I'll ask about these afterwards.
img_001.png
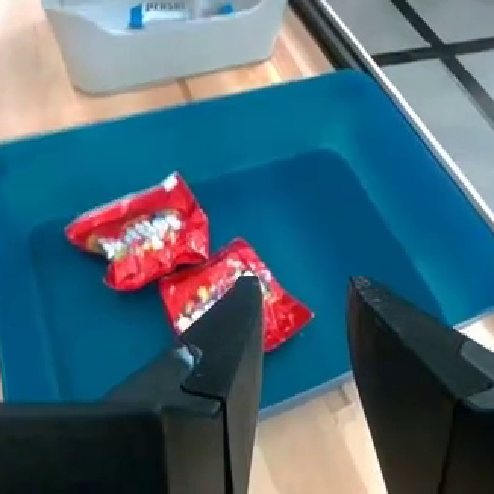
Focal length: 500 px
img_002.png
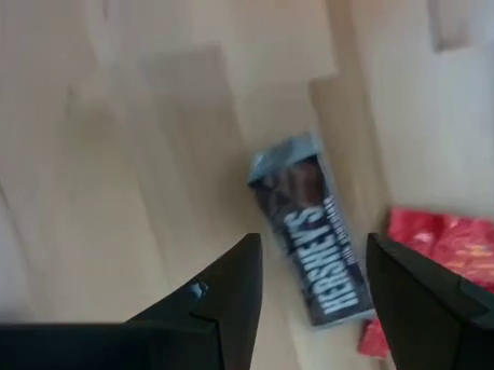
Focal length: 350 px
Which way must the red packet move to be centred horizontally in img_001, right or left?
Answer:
Right
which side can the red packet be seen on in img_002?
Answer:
Right
